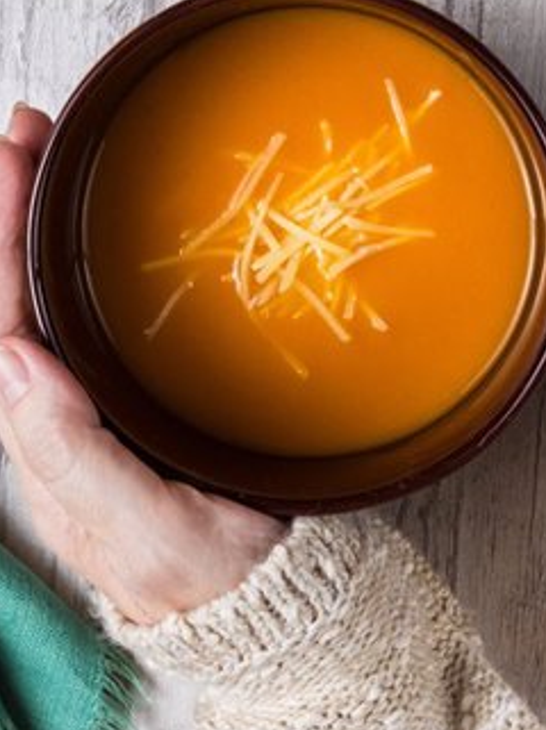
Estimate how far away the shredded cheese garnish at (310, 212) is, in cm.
57.8
